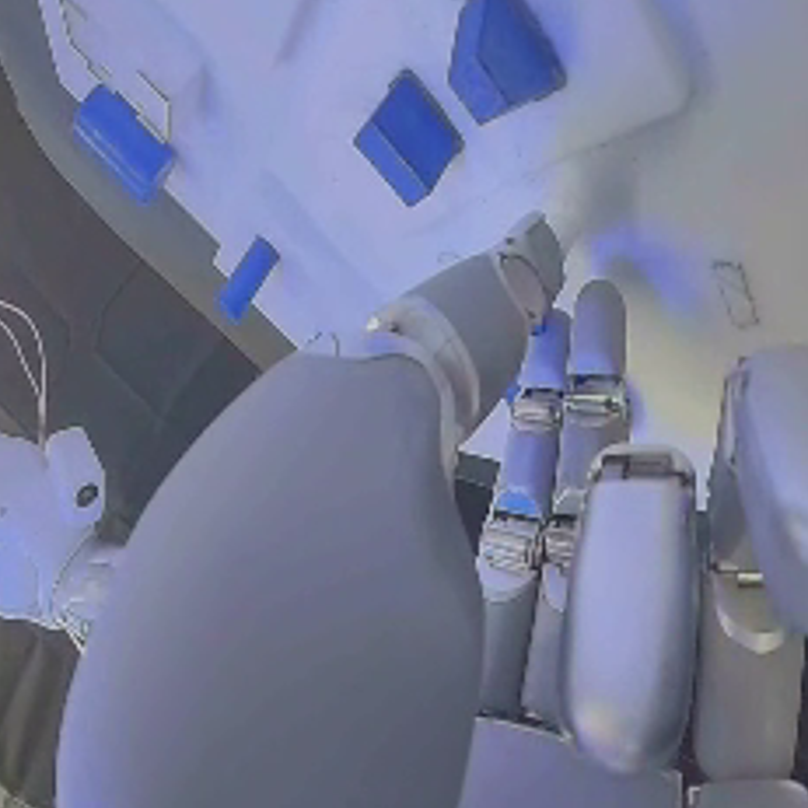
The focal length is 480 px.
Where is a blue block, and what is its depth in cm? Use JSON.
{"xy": [501, 54], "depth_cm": 7.9}
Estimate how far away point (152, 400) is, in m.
1.009
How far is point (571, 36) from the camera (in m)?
0.079
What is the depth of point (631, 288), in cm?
13.1
